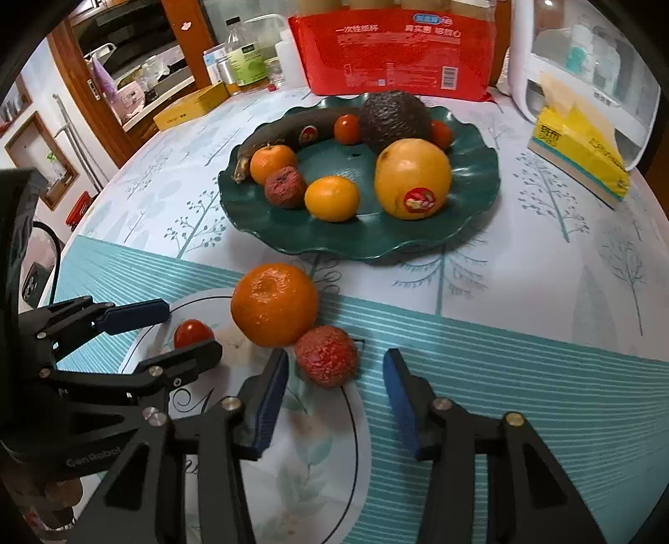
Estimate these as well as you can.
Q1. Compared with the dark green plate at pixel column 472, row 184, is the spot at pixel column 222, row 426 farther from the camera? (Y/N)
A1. N

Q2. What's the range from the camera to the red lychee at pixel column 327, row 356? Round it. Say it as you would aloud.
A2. Four inches

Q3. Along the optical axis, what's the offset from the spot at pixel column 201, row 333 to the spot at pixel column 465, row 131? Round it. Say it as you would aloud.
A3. Two inches

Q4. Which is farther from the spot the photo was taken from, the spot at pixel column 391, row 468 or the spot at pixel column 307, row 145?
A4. The spot at pixel column 307, row 145

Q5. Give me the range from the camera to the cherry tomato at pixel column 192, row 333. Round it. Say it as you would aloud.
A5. Five inches

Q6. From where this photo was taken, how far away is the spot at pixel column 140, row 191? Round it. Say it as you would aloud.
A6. Eleven inches

